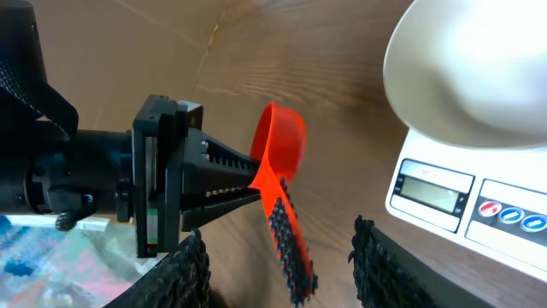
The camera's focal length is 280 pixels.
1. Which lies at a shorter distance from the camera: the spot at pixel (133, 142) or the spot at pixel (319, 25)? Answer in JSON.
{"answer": "spot at pixel (133, 142)"}
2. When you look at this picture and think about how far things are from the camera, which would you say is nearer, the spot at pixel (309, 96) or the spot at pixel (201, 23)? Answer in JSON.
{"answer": "spot at pixel (309, 96)"}
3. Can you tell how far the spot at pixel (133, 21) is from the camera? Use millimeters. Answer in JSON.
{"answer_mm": 746}
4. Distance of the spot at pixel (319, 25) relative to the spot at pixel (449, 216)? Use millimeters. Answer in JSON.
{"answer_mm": 387}
